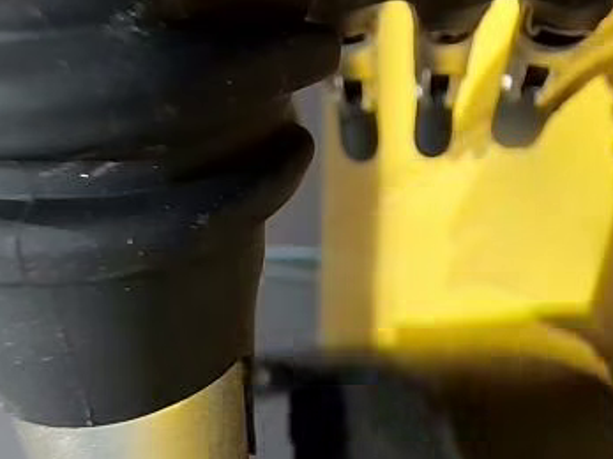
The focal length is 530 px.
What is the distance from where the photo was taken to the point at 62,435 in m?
0.066

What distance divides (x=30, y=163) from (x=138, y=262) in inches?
0.55

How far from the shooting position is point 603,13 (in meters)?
0.107

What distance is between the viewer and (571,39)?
0.390ft

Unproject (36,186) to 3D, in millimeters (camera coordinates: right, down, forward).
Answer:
(-26, -4, 55)

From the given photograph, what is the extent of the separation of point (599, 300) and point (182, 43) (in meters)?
0.155

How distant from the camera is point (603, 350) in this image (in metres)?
0.155

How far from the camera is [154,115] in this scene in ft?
0.164

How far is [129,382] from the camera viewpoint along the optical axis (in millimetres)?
62

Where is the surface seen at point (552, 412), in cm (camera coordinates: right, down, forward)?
(6.2, 4.6, 13.1)

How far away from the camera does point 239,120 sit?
2.18 inches

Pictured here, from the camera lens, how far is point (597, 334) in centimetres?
15.7

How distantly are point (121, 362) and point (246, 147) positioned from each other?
27mm

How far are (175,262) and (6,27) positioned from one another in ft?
0.083

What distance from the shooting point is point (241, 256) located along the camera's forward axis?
0.062 metres

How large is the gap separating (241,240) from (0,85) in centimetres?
2.6

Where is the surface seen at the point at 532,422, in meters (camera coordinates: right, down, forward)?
(0.056, 0.048, 0.128)

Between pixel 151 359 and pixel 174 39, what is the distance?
0.034m
